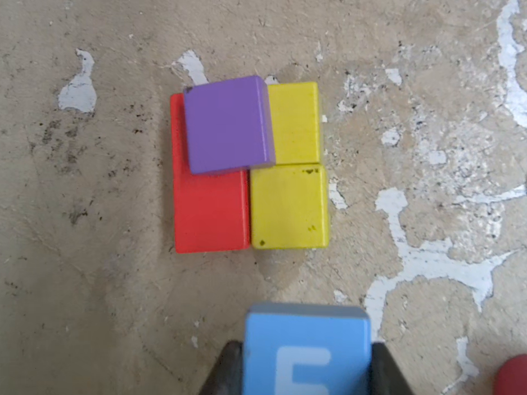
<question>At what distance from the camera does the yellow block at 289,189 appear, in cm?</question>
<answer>14.5</answer>
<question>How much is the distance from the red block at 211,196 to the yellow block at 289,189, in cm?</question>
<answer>3.1</answer>
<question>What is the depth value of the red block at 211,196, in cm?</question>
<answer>14.8</answer>
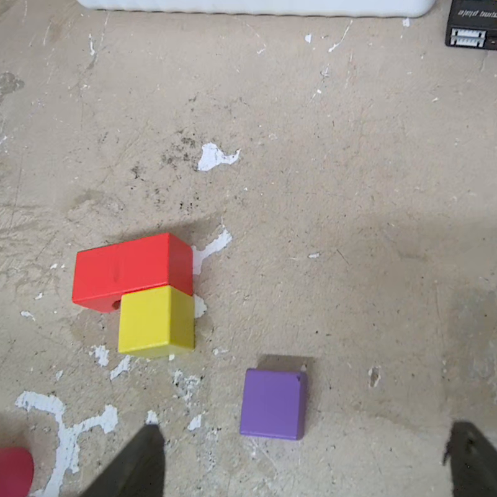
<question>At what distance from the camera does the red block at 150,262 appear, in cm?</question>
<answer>23.8</answer>
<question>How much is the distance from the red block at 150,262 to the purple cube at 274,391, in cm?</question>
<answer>9.6</answer>
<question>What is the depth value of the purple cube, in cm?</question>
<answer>21.2</answer>
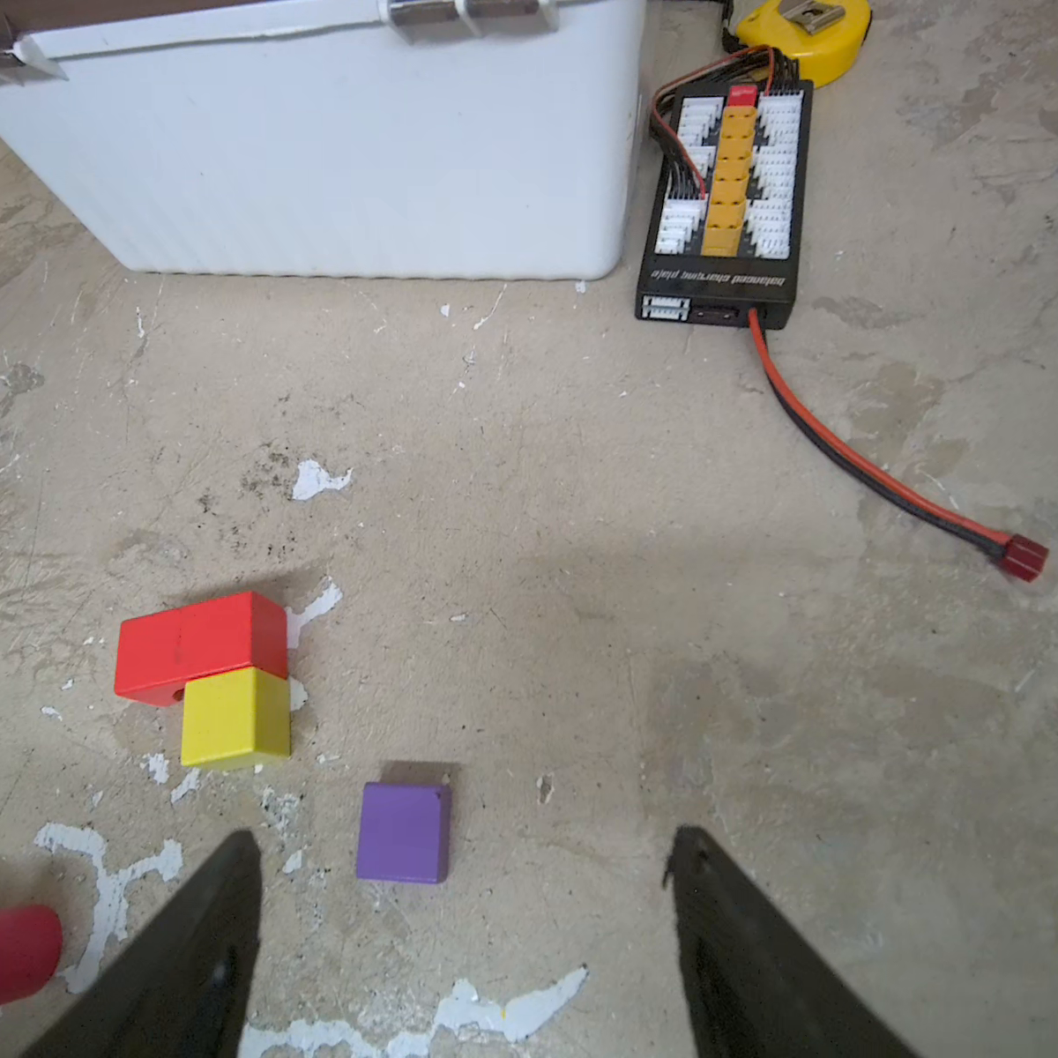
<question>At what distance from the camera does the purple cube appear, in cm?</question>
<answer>21.2</answer>
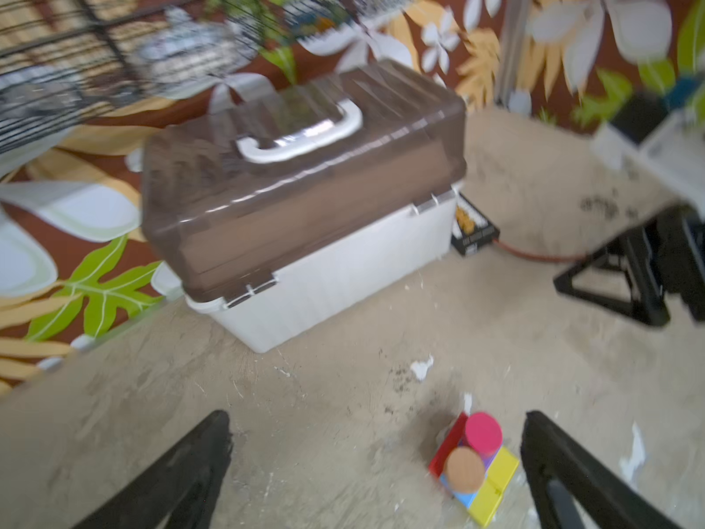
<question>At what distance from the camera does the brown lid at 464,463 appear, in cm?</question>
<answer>23.5</answer>
